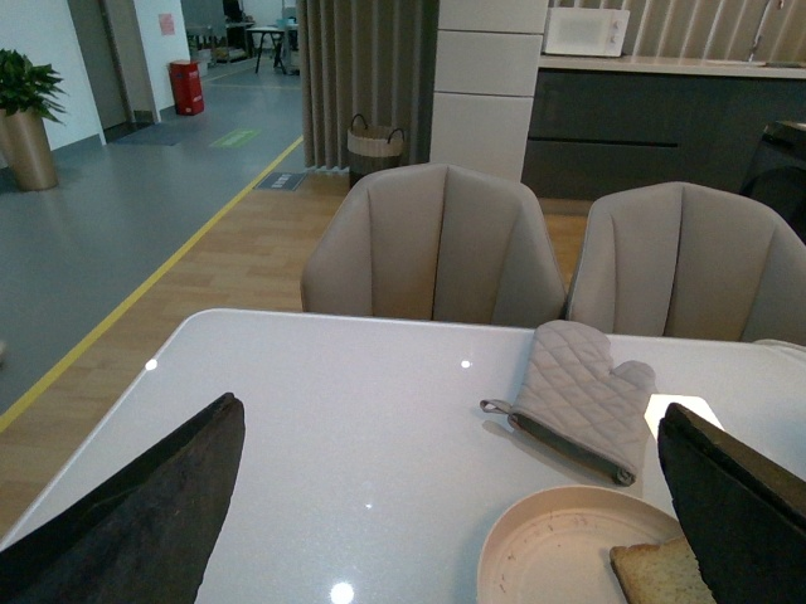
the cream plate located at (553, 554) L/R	Right
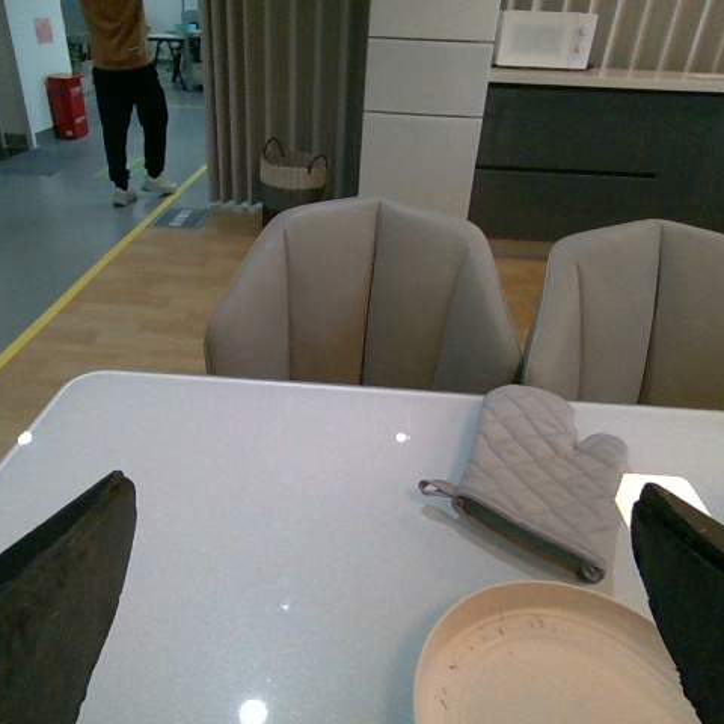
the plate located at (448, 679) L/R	Right
